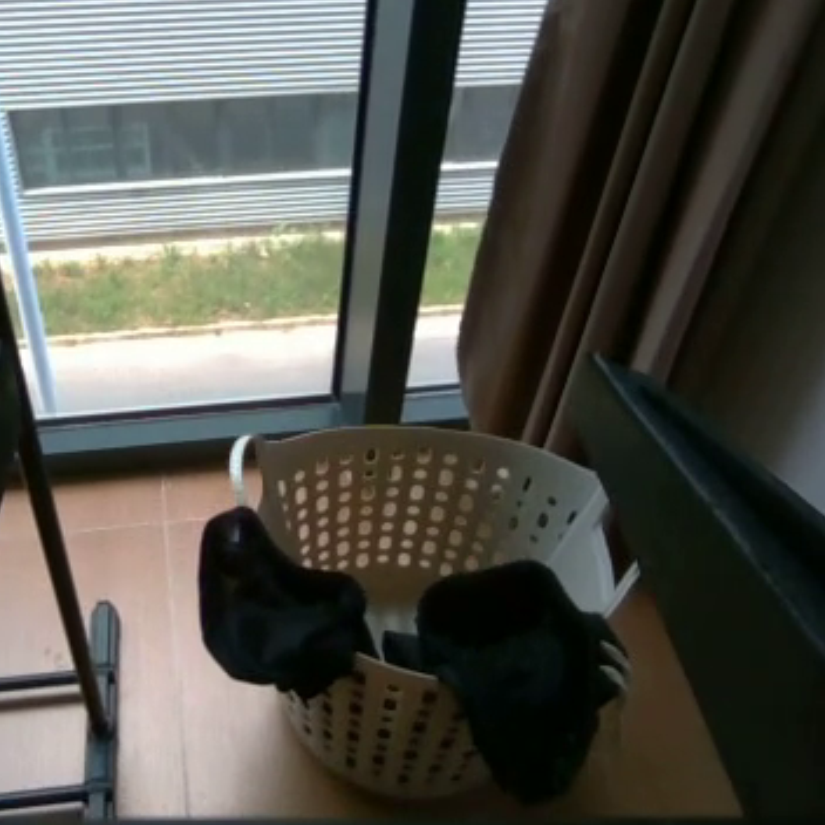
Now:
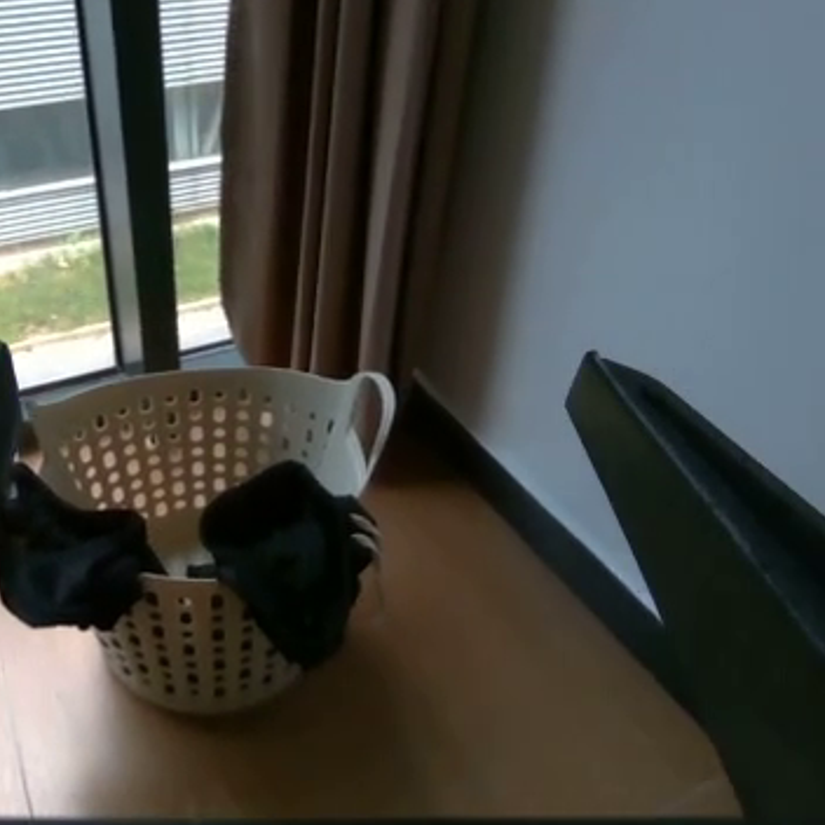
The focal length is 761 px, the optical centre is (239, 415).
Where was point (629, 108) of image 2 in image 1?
out of view
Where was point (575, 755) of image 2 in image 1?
out of view
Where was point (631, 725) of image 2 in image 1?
out of view
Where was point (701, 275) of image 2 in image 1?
out of view
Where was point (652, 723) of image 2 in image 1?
out of view
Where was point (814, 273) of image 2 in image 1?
out of view
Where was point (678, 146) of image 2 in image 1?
out of view
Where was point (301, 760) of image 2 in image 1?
out of view
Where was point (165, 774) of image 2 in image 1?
out of view
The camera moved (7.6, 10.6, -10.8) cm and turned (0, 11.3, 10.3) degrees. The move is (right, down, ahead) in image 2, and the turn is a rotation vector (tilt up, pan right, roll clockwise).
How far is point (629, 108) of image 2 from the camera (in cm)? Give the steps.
Match in image 1: out of view, so can't triangulate
Estimated depth: about 87.6 cm
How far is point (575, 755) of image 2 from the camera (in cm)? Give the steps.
Match in image 1: out of view, so can't triangulate
Estimated depth: about 112.6 cm
